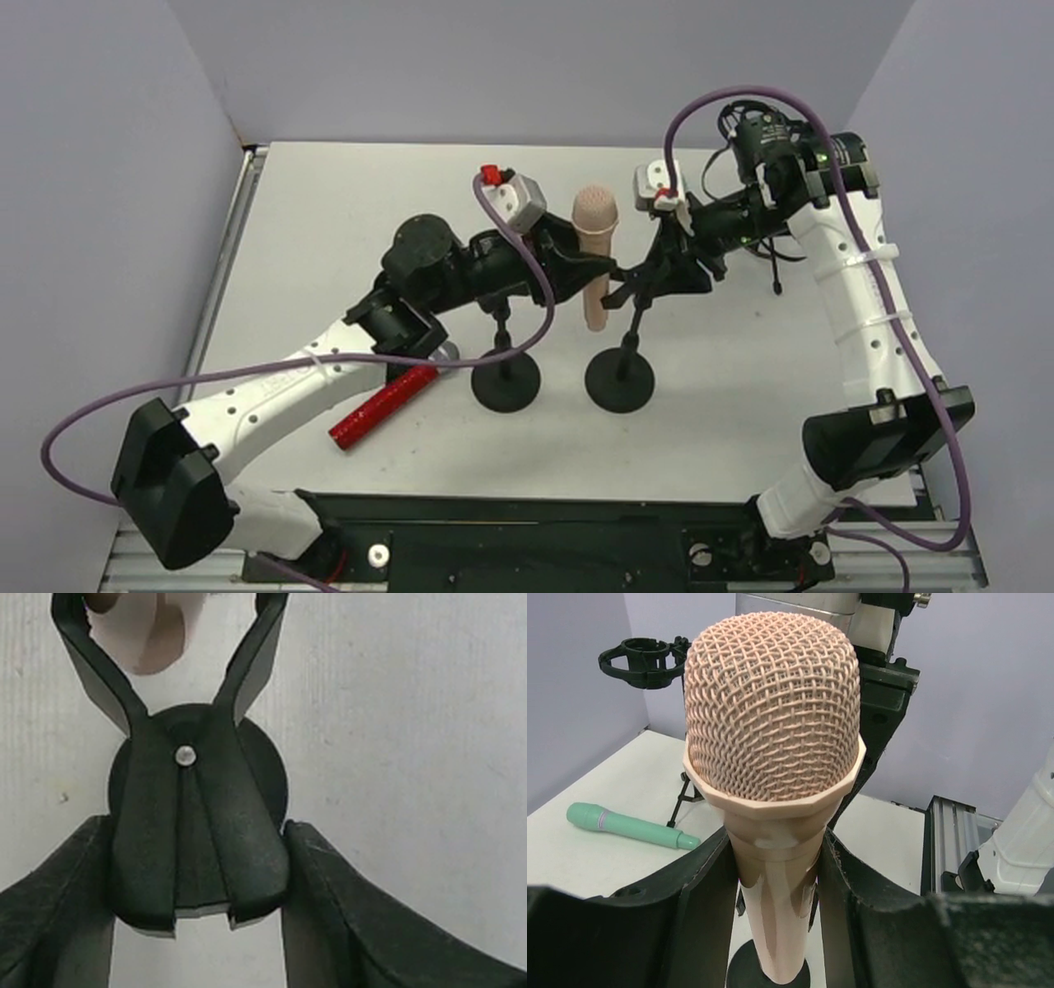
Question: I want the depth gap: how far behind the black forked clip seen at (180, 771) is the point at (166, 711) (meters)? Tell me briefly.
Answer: Approximately 0.294 m.

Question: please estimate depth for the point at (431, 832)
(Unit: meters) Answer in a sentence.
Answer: It's 0.449 m away.

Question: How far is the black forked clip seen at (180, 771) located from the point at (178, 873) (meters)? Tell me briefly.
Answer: Around 0.019 m.

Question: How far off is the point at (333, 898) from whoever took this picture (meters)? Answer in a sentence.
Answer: It's 0.101 m away.

